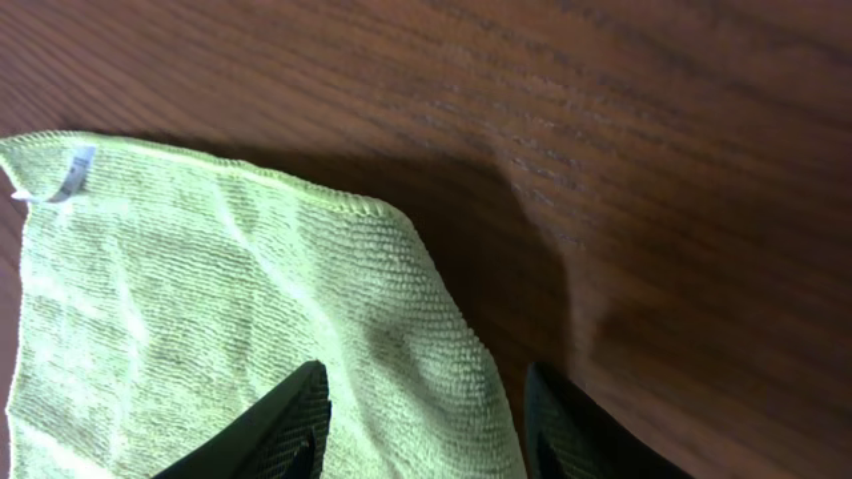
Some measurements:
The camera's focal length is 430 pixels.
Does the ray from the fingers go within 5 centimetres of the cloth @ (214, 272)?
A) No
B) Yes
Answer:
A
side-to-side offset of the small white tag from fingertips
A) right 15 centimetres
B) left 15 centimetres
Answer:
B
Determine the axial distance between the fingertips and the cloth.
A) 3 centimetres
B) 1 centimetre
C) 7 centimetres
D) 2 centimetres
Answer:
C
